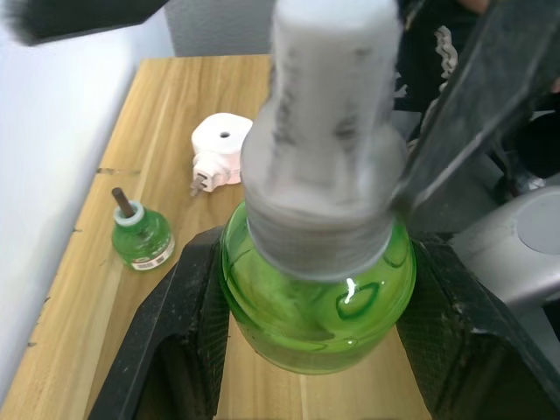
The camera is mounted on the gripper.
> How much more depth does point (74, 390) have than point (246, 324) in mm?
152 mm
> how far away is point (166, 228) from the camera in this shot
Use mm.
274 mm
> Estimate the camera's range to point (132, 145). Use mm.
370 mm
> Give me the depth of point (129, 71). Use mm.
477 mm
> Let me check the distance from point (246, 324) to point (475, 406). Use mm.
44 mm
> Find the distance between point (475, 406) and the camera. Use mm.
61 mm
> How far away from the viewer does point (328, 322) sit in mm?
63 mm
